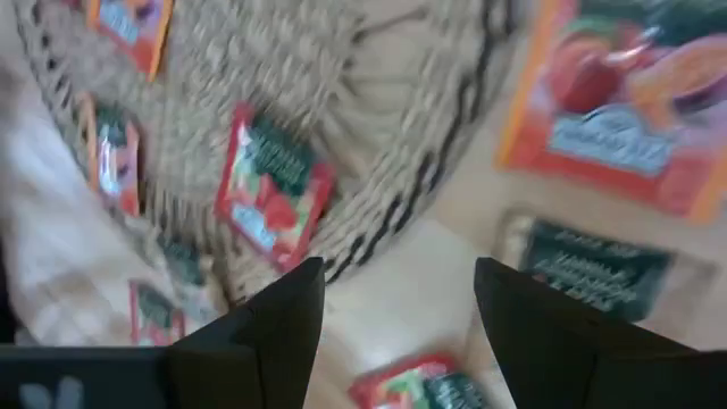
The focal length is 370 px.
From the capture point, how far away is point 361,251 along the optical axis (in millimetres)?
176

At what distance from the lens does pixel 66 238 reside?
36.3 centimetres

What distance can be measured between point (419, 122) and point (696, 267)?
10.2 centimetres

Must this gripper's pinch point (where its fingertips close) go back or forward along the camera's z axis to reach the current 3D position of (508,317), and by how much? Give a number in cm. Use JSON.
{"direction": "back", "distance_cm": 2.3}

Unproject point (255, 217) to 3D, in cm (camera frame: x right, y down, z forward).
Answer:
(-5.9, 0.6, 19.6)

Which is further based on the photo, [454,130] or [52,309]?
[52,309]

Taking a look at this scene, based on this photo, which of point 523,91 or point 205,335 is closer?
point 205,335

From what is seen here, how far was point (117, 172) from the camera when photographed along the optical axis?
0.852 feet

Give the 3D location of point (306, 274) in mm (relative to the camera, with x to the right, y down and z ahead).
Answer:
(-15, 17, 93)

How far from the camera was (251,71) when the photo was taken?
0.180 m

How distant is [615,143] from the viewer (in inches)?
4.51

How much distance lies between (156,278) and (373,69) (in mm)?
251

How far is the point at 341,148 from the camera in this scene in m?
0.165

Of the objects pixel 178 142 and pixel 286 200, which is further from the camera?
pixel 178 142

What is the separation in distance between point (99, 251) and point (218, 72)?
0.805 feet

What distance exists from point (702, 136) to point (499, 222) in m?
0.064

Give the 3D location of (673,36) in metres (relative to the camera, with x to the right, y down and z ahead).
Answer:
(0.086, -0.047, 0.102)

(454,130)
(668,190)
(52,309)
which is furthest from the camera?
(52,309)

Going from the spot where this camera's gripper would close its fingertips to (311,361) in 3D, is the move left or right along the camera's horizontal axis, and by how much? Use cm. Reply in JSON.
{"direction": "left", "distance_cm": 2.4}

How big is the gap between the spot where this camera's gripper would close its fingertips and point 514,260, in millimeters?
57

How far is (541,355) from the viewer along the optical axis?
7.3 cm

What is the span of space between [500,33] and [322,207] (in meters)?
0.101

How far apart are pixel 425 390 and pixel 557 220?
0.104 meters

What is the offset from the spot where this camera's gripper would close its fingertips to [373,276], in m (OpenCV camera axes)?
(-0.007, 0.016, 0.073)

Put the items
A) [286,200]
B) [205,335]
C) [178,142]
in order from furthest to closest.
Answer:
1. [178,142]
2. [286,200]
3. [205,335]

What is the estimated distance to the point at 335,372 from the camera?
0.704 feet

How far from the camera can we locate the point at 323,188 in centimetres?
16.9
